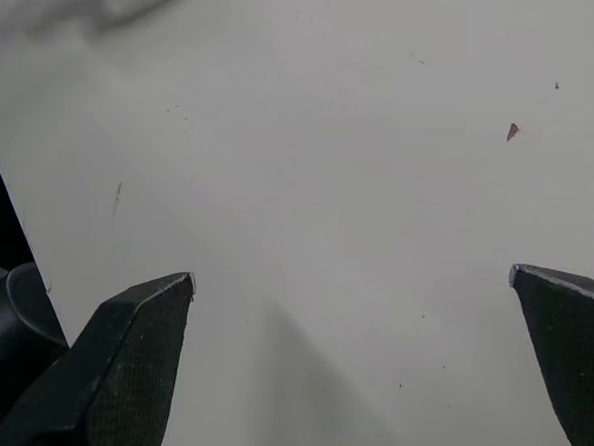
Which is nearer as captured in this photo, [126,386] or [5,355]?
[126,386]

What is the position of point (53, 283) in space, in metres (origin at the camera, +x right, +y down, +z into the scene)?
(-0.098, 0.024, 0.188)

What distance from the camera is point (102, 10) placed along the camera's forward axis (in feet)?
0.898

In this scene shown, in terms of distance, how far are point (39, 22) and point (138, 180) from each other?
0.175 metres

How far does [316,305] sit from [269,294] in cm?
1.7

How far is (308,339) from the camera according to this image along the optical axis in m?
0.137

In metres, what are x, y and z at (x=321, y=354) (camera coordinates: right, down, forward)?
(0.007, 0.039, 0.133)

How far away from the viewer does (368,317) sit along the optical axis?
0.436ft

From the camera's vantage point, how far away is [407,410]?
0.385 feet

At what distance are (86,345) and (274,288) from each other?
8.3cm

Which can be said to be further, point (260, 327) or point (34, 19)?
point (34, 19)

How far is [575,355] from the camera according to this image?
0.247ft

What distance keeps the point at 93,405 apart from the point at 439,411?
86 mm

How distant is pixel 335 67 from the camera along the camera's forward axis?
189 millimetres

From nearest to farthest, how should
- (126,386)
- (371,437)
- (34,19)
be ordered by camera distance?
(126,386), (371,437), (34,19)

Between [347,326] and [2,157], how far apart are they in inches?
8.49

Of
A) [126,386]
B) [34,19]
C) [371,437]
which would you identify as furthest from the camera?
[34,19]

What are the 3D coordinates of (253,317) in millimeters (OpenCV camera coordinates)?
(-14, 30, 146)

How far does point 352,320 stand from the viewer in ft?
0.441

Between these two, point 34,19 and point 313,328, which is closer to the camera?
point 313,328

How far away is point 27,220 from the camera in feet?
0.703

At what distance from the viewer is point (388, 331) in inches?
5.06

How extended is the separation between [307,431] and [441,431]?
0.118 feet
